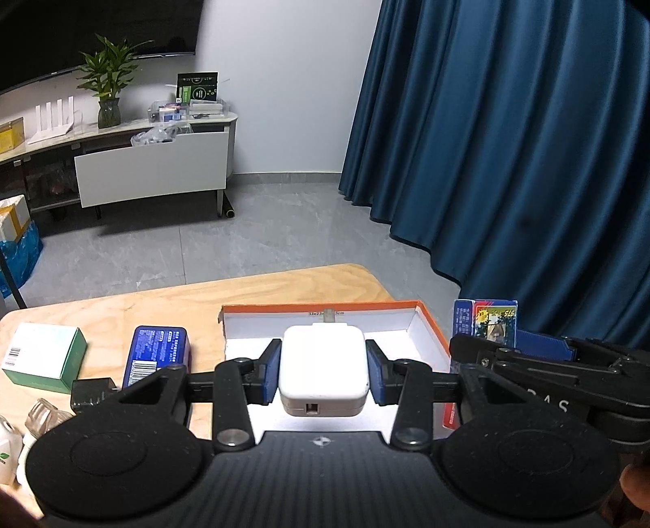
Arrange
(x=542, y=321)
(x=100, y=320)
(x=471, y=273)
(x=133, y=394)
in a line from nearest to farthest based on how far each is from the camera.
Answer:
(x=133, y=394) < (x=100, y=320) < (x=542, y=321) < (x=471, y=273)

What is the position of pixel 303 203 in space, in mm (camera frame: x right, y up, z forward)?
(-103, 386, 1546)

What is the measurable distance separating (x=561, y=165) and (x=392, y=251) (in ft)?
2.653

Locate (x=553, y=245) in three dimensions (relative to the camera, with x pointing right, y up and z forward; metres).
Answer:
(0.740, 0.105, 0.766)

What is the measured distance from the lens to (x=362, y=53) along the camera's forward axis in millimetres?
1295

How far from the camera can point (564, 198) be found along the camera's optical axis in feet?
2.299

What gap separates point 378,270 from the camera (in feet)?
3.834

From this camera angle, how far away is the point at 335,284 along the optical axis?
42.5cm

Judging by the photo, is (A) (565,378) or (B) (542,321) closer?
(A) (565,378)

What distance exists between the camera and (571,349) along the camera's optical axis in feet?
0.469

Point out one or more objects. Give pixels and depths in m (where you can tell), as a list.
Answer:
- blue rectangular pack (156,362)
- white power adapter (323,366): 0.126 m
- white-and-green carton (45,358)
- light wooden desk (171,301): 0.341 m

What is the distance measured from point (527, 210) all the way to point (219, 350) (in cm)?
96.6

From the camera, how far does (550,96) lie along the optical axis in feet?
1.971

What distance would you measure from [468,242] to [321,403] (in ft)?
3.701

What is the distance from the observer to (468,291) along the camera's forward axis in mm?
1054

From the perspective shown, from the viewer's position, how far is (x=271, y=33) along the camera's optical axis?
1.088m

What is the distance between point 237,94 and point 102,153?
75.4 centimetres

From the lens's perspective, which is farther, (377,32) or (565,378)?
(377,32)
